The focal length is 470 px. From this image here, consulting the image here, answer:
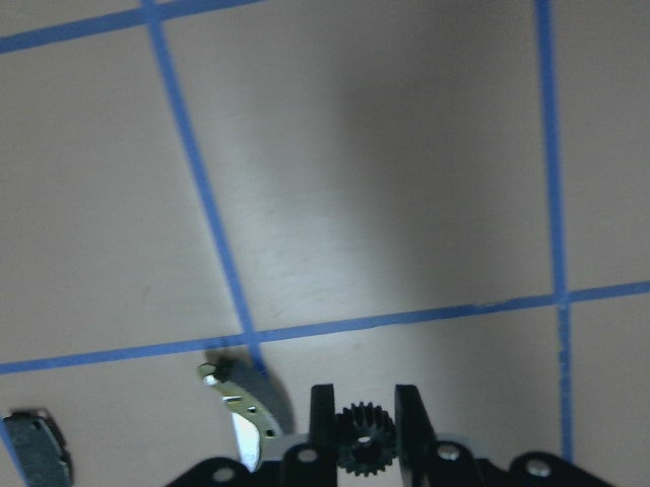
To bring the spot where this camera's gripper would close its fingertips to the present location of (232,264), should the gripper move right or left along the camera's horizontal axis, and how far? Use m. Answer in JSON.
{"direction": "left", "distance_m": 0.083}

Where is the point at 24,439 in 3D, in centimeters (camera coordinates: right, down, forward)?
(-26.1, 16.8, 40.4)

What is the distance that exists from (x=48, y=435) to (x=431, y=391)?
0.327m

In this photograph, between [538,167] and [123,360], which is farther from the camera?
[123,360]

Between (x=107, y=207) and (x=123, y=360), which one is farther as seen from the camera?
(x=123, y=360)

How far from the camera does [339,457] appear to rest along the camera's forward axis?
15.3 centimetres

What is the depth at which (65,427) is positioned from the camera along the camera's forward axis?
40.0 cm

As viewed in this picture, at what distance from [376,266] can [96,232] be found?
205 mm

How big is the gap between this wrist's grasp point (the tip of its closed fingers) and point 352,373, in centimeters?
22.1

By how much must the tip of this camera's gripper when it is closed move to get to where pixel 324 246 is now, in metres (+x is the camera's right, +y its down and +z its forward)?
(-0.015, -0.057, 0.182)

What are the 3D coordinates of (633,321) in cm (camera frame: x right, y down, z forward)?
(23.1, 5.7, 35.6)

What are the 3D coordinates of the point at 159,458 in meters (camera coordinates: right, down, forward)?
(-0.145, 0.184, 0.406)

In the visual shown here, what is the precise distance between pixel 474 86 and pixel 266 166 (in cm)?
14.7

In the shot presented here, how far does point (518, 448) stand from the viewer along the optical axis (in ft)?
1.304

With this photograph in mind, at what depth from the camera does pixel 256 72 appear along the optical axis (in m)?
0.305

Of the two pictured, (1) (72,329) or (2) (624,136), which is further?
(1) (72,329)

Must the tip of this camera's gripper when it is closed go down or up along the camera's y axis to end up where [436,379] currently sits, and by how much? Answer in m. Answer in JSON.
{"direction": "down", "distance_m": 0.050}

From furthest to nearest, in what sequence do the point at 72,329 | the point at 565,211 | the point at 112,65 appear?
the point at 72,329 → the point at 565,211 → the point at 112,65

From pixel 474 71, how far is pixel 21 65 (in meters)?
0.294

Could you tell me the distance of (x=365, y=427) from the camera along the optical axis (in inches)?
6.04

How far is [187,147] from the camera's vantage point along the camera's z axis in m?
0.321

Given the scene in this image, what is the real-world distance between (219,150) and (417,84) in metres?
0.139

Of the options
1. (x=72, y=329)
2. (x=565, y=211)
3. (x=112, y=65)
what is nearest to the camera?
(x=112, y=65)

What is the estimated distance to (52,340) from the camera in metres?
0.373

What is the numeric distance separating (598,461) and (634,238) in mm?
200

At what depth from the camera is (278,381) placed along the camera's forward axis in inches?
15.00

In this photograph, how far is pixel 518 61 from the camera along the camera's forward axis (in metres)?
0.299
